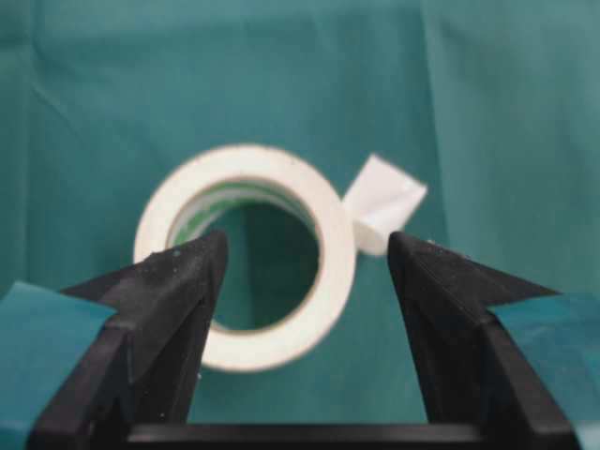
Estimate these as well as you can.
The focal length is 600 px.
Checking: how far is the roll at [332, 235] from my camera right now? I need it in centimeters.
Close to 30.2 cm.
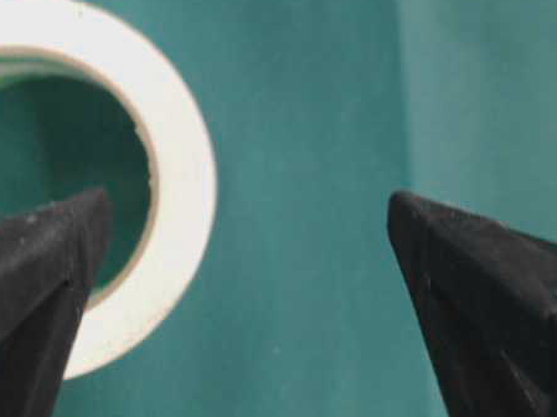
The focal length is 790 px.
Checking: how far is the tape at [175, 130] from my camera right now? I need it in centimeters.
Close to 21.8 cm.
